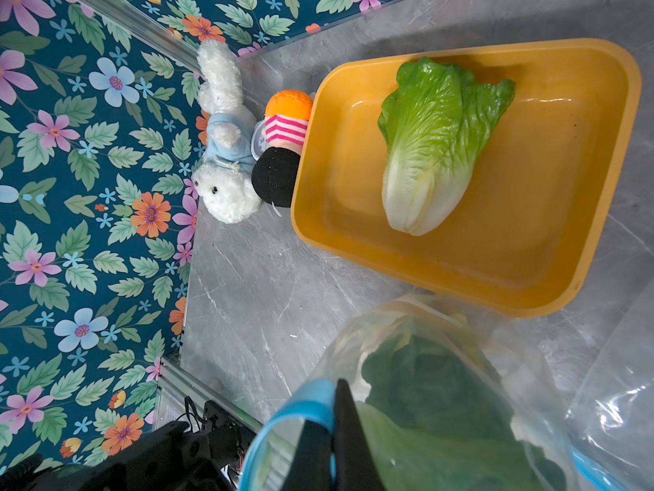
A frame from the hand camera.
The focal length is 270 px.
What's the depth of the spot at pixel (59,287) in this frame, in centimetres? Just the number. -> 55.2
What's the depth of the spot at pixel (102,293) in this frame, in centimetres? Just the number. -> 61.5
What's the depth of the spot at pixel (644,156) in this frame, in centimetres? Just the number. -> 26.9
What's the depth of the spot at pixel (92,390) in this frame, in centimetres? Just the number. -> 62.6
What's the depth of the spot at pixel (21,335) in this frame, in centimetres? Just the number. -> 51.9
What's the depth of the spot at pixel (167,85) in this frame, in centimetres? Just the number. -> 65.4
